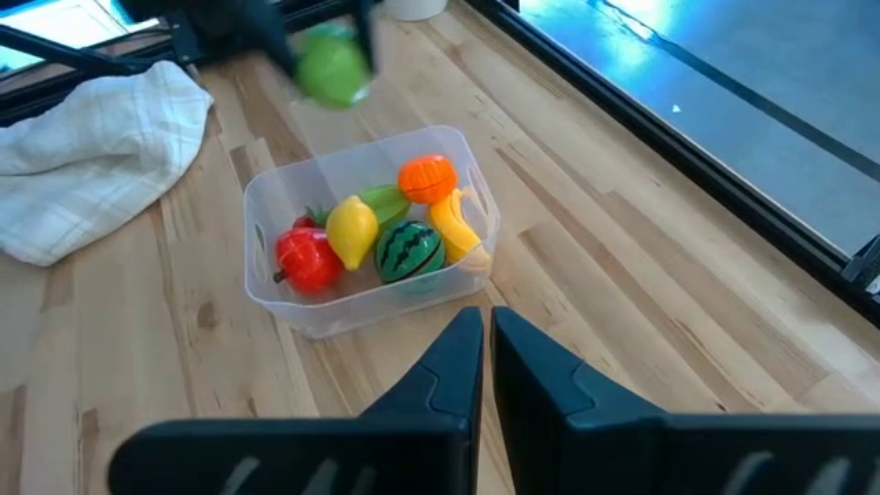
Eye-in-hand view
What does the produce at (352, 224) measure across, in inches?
1.7 in.
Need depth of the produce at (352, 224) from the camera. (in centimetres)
37.3 cm.
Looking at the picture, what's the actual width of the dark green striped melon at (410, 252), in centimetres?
5.5 cm.
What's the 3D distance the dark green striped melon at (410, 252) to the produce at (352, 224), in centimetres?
5.5 cm.
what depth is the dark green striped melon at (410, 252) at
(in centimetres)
36.5 cm.
